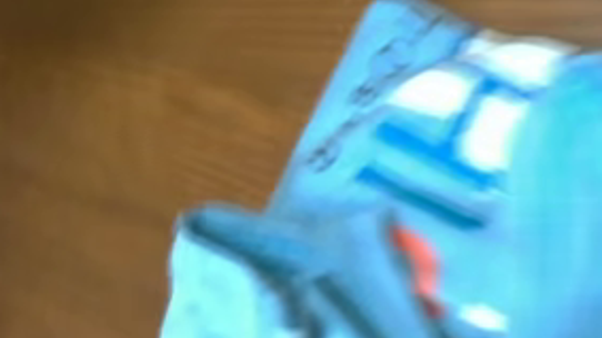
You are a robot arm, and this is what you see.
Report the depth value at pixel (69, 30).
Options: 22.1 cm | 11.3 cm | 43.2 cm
43.2 cm

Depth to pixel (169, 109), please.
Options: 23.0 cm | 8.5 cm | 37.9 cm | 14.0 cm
37.9 cm

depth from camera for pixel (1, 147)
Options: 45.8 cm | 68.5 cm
45.8 cm

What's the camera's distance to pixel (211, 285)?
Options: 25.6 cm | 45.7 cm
25.6 cm

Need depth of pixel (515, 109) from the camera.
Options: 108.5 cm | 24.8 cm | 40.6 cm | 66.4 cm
24.8 cm

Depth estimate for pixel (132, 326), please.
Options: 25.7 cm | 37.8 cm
37.8 cm

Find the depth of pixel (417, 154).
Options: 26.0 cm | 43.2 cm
26.0 cm

